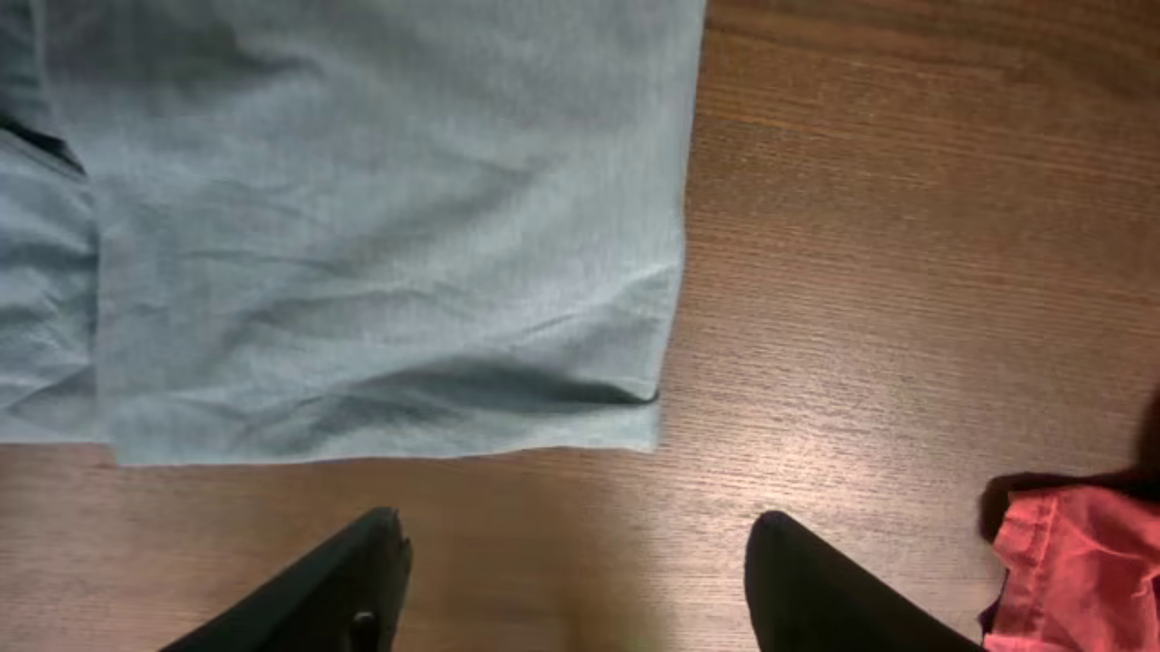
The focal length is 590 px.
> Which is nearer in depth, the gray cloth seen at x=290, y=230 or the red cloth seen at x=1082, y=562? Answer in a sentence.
Of the gray cloth seen at x=290, y=230 and the red cloth seen at x=1082, y=562, the shallower in depth is the gray cloth.
